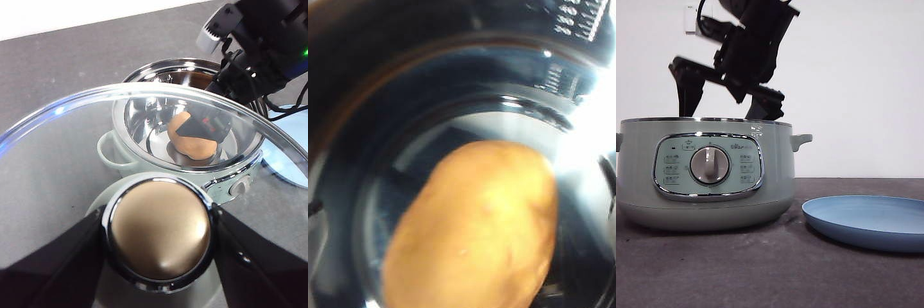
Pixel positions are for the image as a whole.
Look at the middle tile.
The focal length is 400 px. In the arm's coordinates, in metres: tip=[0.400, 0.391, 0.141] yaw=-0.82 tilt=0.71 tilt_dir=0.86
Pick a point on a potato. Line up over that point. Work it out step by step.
Potato: at (475, 243)
Where the gripper would land: (470, 215)
Gap right in the image: about 0.002 m
Gap up in the image: about -0.010 m
Image right, in the arm's axes = (cos(yaw), sin(yaw)) = (cos(-0.82), sin(-0.82)) = (0.682, -0.731)
Image up, in the arm's axes = (-sin(yaw), cos(yaw)) = (0.731, 0.682)
Move = gap right * image right + gap up * image up = 0.002 * (0.682, -0.731) + (-0.010) * (0.731, 0.682) = (-0.006, -0.008) m
New position = tip + move = (0.400, 0.391) + (-0.006, -0.008) = (0.394, 0.383) m
Length of the move = sqrt((-0.006)^2 + (-0.008)^2) = 0.010 m
Lined up before the move (within 0.02 m)? 0.010 < 0.02, so yes
